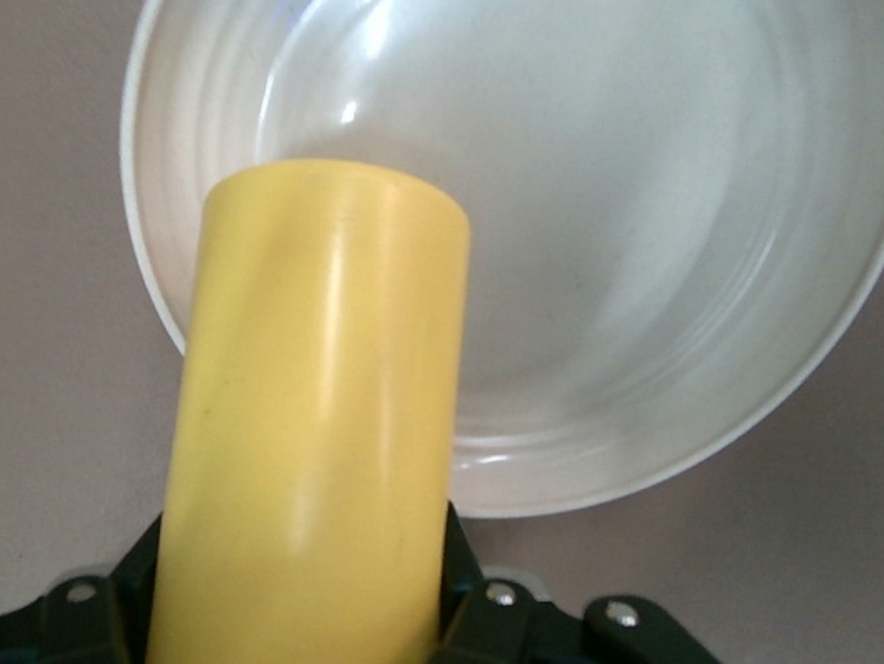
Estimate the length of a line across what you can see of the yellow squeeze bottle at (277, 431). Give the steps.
True span ≈ 5.1 cm
Endpoints: (178, 423), (449, 446)
Span in the image = sqrt((449 - 178)^2 + (446 - 423)^2) = 272 px
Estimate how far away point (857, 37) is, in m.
0.162
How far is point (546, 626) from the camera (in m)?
0.110
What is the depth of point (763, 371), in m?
0.193
